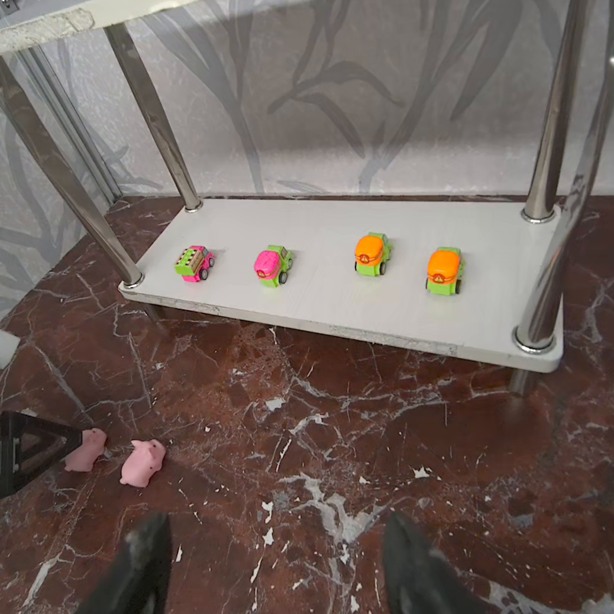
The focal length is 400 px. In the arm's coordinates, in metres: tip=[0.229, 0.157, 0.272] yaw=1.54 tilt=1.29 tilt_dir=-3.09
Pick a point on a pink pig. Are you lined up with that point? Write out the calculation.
Pink pig: pixel (146, 457)
Going straight down, the gripper lands: below the picture
Gap right in the picture ≈ -0.196 m
Gap up in the picture ≈ 0.160 m
Picture right, in the arm's axes = (cos(yaw), sin(yaw)) = (cos(1.54), sin(1.54)) = (0.031, 1.000)
Picture up, in the arm's axes = (-sin(yaw), cos(yaw)) = (-1.000, 0.031)
Move = gap right × picture right + gap up × picture up = -0.196 × (0.031, 1.000) + 0.160 × (-1.000, 0.031) = (-0.166, -0.191) m
Goal = tip + move = (0.229, 0.157) + (-0.166, -0.191) = (0.063, -0.034) m
Distance to move = √((-0.166)² + (-0.191)²) = 0.253 m
Lined up (within 0.02 m)? 0.253 ≥ 0.02, so no
